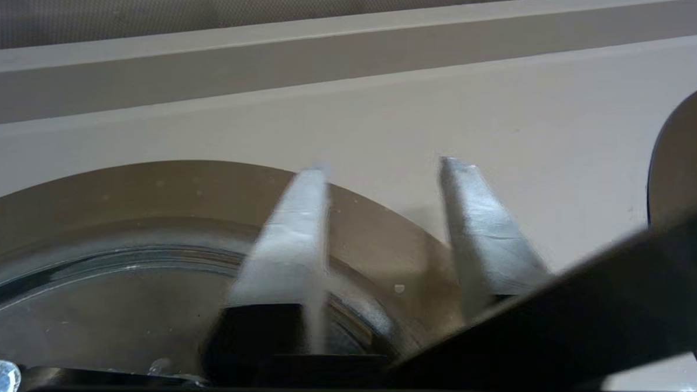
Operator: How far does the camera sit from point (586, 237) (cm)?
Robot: 16.8
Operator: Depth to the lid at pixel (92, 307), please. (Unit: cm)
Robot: 13.9
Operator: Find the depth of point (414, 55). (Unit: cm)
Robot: 21.0
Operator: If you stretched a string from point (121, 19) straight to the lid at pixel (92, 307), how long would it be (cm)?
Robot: 13.3
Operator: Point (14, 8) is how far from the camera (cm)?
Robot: 16.8
